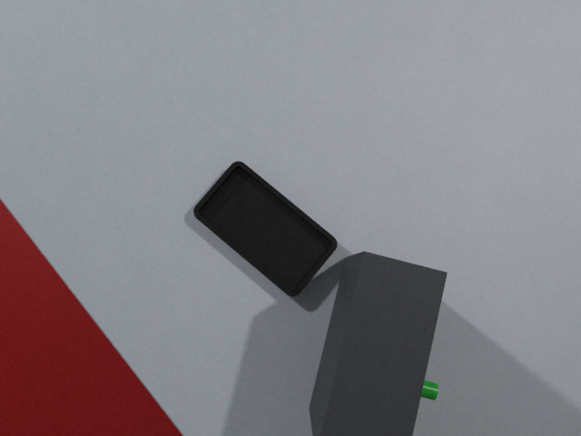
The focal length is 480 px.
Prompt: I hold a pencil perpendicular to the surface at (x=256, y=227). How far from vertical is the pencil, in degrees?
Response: 0°

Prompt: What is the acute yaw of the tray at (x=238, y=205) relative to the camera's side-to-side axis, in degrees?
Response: 40°

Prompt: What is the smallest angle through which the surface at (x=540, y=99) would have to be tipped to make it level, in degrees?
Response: 0°

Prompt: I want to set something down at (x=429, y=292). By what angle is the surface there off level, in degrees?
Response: 0°

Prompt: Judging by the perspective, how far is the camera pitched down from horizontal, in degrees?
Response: 83°

